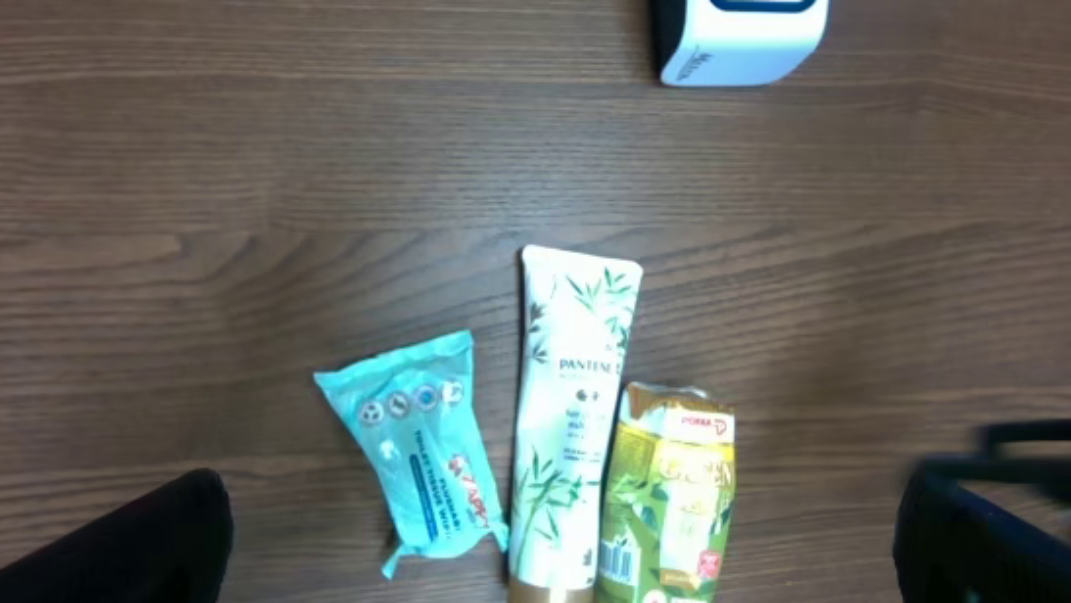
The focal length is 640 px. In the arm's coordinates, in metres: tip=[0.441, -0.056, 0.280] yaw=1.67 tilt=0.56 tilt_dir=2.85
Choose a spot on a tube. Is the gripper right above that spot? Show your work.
Tube: at (578, 286)
Spot straight below the gripper: (441, 369)
Offset right in the image ~ 0.078 m
Offset up in the image ~ 0.047 m
Image right, in the arm's axes = (cos(yaw), sin(yaw)) = (cos(1.67), sin(1.67)) = (-0.099, 0.995)
Image up, in the arm's axes = (-sin(yaw), cos(yaw)) = (-0.995, -0.099)
Move = offset right * image right + offset up * image up = 0.078 * (-0.099, 0.995) + 0.047 * (-0.995, -0.099) = (-0.054, 0.073) m
New position = tip + move = (0.441, -0.056) + (-0.054, 0.073) = (0.387, 0.017) m
Length of the move = sqrt((-0.054)**2 + 0.073**2) = 0.091 m
Lined up (within 0.02 m)? 0.091 >= 0.02, so no
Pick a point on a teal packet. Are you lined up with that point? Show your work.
Teal packet: at (400, 396)
Spot straight below the gripper: (441, 369)
Offset right in the image ~ -0.022 m
Offset up in the image ~ -0.014 m
Image right, in the arm's axes = (cos(yaw), sin(yaw)) = (cos(1.67), sin(1.67)) = (-0.099, 0.995)
Image up, in the arm's axes = (-sin(yaw), cos(yaw)) = (-0.995, -0.099)
Move = offset right * image right + offset up * image up = -0.022 * (-0.099, 0.995) + (-0.014) * (-0.995, -0.099) = (0.016, -0.021) m
New position = tip + move = (0.441, -0.056) + (0.016, -0.021) = (0.457, -0.077) m
Length of the move = sqrt(0.016**2 + (-0.021)**2) = 0.026 m
Lined up (within 0.02 m)? 0.026 >= 0.02, so no
